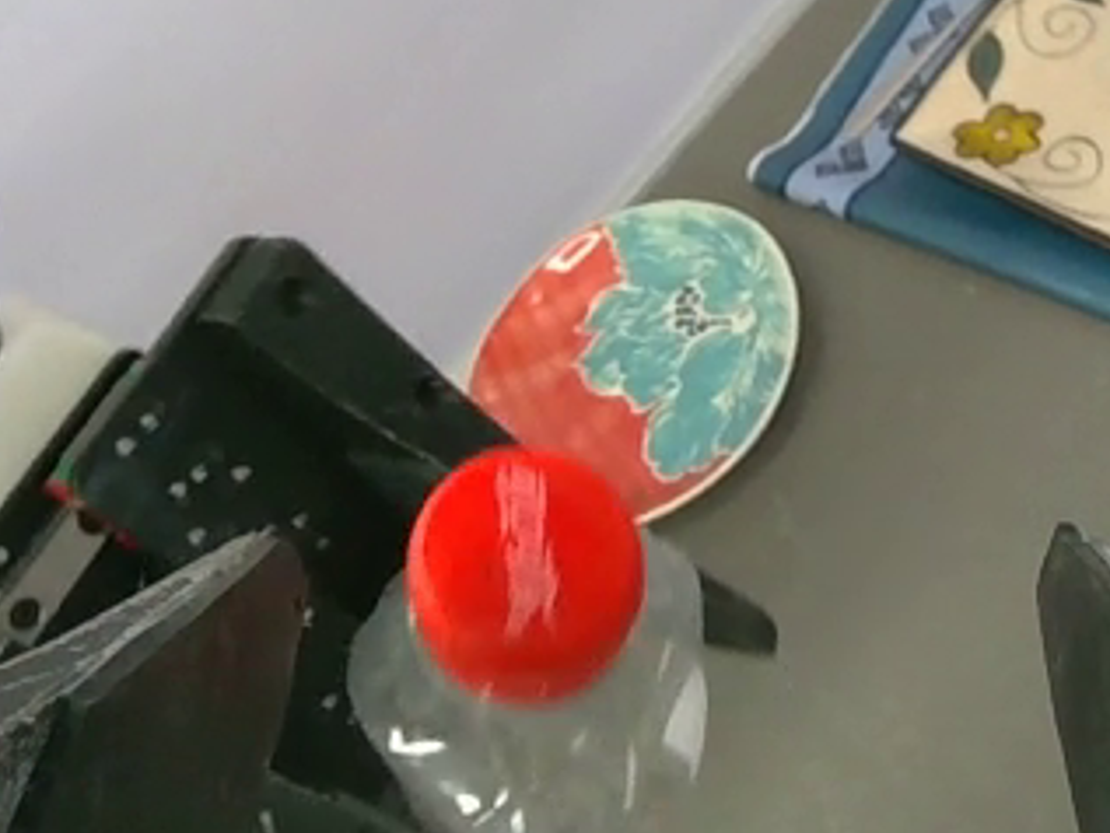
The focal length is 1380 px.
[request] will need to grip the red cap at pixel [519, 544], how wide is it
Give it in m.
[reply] Around 0.030 metres, I'd say.
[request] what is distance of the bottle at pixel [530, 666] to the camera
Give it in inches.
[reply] Looks like 6.8 inches.
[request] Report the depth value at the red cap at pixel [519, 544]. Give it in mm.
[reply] Its depth is about 171 millimetres.
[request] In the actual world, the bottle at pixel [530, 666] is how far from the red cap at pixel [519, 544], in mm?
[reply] That's roughly 16 millimetres.
